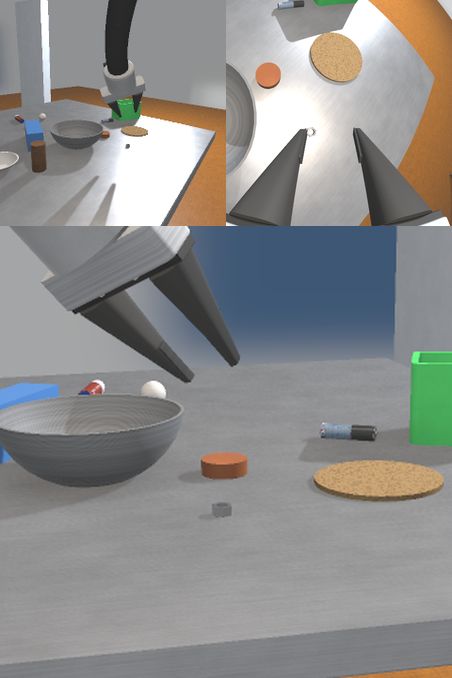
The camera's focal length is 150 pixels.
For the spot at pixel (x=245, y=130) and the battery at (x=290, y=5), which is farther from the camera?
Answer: The battery at (x=290, y=5)
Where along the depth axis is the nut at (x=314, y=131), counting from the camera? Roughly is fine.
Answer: 22 centimeters
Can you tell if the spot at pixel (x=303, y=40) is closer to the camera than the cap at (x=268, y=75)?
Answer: No
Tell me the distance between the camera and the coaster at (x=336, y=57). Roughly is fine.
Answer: 25 centimeters
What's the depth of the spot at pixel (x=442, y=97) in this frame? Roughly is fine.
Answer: 167 centimeters
